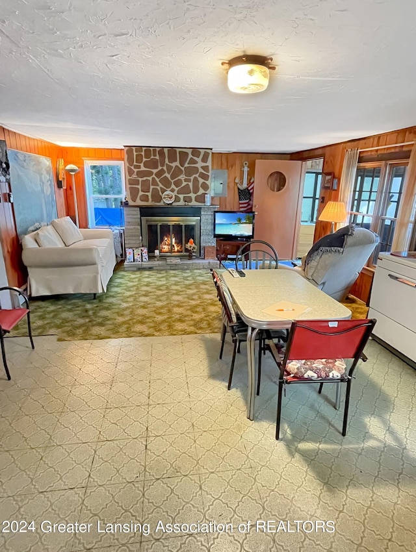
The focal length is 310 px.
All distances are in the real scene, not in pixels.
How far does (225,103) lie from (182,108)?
40cm

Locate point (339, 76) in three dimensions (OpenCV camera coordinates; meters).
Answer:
(0.75, -1.14, 1.79)

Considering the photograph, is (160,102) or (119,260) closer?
(160,102)

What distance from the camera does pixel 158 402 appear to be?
2297 millimetres

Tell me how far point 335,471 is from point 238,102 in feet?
8.40

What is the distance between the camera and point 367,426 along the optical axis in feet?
6.86

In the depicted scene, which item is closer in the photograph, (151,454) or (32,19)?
(32,19)

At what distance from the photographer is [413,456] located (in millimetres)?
1865

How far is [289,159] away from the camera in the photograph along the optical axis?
6.61 metres

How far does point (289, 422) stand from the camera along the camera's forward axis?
6.98 feet

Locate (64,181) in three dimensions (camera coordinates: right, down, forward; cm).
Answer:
(-272, -180, 596)

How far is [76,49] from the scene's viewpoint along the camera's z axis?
147cm

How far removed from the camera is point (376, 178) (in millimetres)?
4121

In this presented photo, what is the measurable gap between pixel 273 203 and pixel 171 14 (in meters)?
5.27

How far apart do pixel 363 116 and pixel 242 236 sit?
3528mm

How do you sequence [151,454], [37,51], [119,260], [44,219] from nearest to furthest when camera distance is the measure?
[37,51], [151,454], [44,219], [119,260]

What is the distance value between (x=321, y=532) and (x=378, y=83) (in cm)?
245

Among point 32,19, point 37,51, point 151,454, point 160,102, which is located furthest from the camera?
point 160,102

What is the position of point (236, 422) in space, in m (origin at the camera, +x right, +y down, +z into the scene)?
(0.19, 0.98, 2.11)

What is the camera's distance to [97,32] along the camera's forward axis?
1291 mm

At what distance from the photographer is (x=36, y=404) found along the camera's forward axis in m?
2.25

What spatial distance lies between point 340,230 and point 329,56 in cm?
214

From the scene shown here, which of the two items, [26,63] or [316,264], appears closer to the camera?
[26,63]
